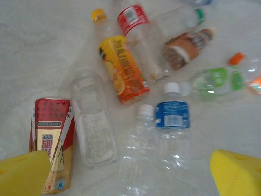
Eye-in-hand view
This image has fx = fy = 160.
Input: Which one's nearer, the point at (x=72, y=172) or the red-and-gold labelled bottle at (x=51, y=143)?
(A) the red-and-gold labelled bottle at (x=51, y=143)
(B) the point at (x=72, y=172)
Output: (A)
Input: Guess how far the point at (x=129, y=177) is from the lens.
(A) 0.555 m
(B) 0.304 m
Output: (B)
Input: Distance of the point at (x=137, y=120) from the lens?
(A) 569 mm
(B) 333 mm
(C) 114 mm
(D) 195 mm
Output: (B)
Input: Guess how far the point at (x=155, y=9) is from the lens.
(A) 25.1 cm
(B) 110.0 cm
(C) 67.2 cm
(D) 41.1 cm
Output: (D)
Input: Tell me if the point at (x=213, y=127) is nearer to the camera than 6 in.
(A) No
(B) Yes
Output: (A)
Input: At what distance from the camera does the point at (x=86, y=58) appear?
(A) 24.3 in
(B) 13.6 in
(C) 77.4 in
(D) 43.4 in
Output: (B)
